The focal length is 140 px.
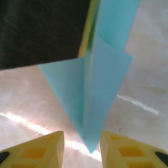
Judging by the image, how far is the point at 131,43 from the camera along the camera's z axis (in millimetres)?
116

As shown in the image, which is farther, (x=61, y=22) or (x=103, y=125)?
(x=103, y=125)

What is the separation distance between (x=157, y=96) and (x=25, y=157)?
0.11m

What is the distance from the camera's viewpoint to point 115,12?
113 millimetres

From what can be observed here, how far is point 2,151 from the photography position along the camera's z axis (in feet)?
0.21

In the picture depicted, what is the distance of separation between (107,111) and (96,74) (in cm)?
3.3

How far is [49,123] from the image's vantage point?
0.12 metres

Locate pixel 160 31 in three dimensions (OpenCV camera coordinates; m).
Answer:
(0.063, -0.043, 0.115)

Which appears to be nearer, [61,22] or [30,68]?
[61,22]

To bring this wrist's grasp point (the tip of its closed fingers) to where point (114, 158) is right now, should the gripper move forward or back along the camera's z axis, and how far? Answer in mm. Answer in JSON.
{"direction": "back", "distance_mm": 34}

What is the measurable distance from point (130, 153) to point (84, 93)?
0.06 meters

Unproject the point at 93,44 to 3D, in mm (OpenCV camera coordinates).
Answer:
(8, -33, 116)

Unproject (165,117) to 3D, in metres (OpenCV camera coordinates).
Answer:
(0.071, 0.030, 0.121)

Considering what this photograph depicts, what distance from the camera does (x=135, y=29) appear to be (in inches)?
4.52

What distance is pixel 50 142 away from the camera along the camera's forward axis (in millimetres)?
73

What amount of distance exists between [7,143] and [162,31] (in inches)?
6.65

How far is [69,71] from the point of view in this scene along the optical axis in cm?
12.0

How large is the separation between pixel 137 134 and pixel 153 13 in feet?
0.34

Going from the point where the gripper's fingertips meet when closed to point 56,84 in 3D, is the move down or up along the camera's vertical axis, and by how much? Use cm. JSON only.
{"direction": "up", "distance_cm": 3.6}

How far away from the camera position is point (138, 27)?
0.12m

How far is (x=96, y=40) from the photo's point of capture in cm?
11.6

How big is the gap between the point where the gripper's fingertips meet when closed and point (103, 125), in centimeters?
3.4

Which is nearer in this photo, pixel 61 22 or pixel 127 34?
pixel 61 22

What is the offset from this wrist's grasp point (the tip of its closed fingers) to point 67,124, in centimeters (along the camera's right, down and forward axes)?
(-1.4, 0.0, 3.0)

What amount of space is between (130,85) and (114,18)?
0.188ft
